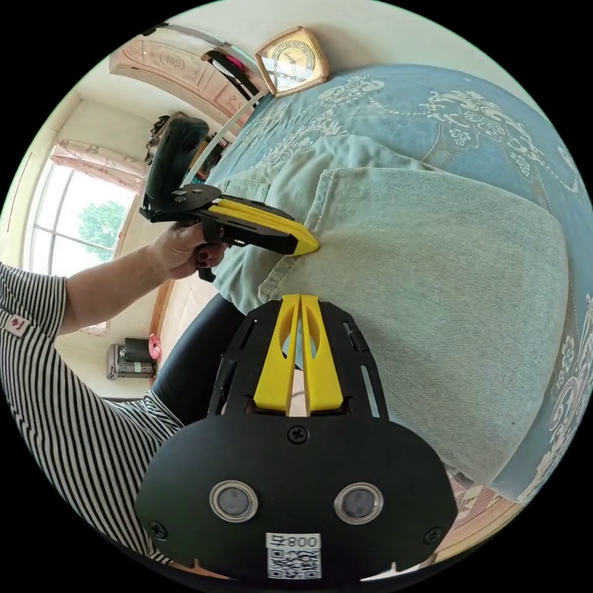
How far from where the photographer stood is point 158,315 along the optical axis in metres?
2.716

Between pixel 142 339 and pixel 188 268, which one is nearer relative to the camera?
pixel 188 268

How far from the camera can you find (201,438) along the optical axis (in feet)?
0.130

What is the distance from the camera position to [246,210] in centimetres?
15.5

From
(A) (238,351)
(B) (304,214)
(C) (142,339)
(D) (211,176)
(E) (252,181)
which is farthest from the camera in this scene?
(C) (142,339)

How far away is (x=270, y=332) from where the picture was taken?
0.293ft

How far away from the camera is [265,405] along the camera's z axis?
5.8cm

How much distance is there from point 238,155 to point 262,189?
1.550ft

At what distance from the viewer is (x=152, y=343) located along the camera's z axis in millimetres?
2413

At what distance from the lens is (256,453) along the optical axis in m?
0.039

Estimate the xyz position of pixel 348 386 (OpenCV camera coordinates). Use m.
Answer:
(0.022, 0.035, 0.065)

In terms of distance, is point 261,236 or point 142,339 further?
point 142,339

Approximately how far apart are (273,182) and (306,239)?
179 mm

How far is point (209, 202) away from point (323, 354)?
168 millimetres

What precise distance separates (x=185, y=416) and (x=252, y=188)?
1.499ft

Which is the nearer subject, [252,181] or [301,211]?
[301,211]

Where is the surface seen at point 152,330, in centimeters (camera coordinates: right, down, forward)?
(-285.2, 58.1, 272.9)

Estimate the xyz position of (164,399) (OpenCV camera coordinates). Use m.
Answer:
(-0.254, 0.189, 0.245)

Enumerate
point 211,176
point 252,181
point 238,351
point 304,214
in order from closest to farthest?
point 238,351 < point 304,214 < point 252,181 < point 211,176

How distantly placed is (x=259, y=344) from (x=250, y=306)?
0.578 feet

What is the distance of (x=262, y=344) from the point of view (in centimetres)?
8.2

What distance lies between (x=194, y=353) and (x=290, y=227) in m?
0.276

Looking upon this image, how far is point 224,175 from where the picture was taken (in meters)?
0.538
